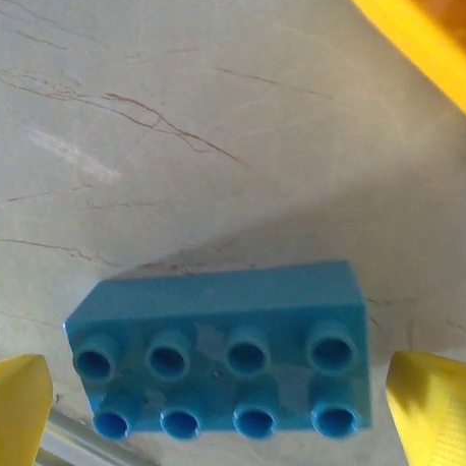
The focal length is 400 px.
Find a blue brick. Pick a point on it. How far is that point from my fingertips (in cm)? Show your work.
Where the fingertips would meet: pixel (217, 373), depth ≈ 9.3 cm
Blue brick: pixel (252, 353), depth ≈ 8.2 cm
Ahead = object depth - fingertip depth = 8.2 - 9.3 = -1.1 cm
Right of the fingertips ≈ 0.7 cm
Down from the fingertips ≈ -0.8 cm
Distance = sqrt(ahead^2 + right^2 + down^2) = sqrt((-1.1)^2 + 0.7^2 + (-0.8)^2) = 1.5 cm
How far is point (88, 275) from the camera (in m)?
0.10
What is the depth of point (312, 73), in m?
0.08
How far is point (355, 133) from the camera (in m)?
0.08
